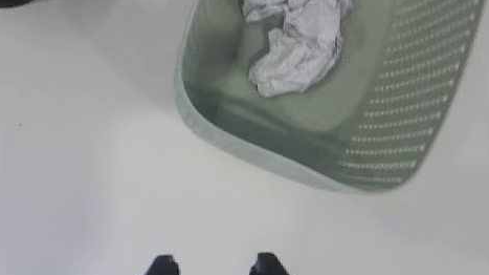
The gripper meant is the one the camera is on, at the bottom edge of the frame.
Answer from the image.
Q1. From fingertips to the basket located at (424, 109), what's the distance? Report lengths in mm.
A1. 232 mm from the fingertips.

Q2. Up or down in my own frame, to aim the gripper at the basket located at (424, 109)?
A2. The gripper should go down.

